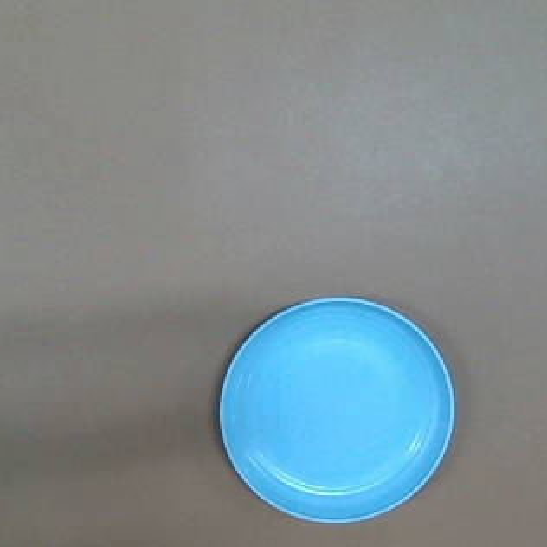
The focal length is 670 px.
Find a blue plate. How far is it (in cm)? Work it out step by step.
Location: (336, 405)
Edge pixels: (220, 410), (452, 410)
Size in the image = 452 - 220 = 232 px
True size ≈ 19.7 cm
Depth = focal length × true size / size in the image = 670 × 19.7 / 232 = 56.9 cm
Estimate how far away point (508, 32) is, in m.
0.53
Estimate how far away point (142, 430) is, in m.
0.59
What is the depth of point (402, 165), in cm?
54.8
